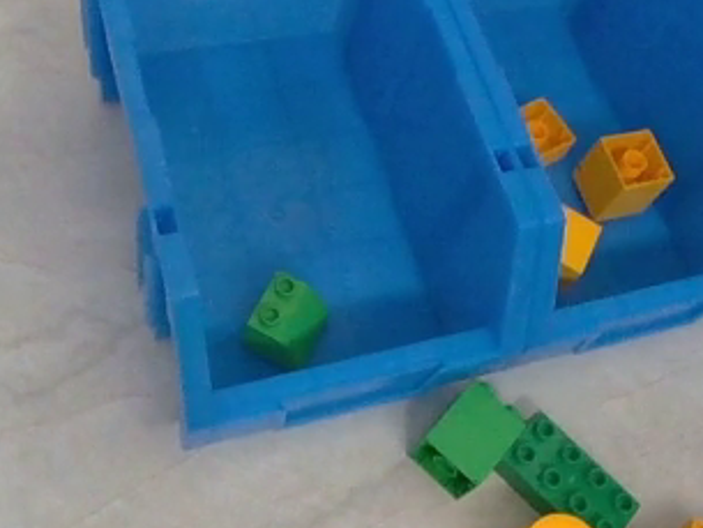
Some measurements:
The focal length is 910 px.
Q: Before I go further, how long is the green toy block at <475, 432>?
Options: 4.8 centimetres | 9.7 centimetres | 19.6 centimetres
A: 4.8 centimetres
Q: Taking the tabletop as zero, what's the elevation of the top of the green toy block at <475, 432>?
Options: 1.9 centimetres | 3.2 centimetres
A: 3.2 centimetres
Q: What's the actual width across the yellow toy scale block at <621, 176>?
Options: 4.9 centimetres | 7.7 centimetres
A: 4.9 centimetres
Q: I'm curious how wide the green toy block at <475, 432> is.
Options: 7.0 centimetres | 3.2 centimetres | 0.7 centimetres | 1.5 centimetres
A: 3.2 centimetres
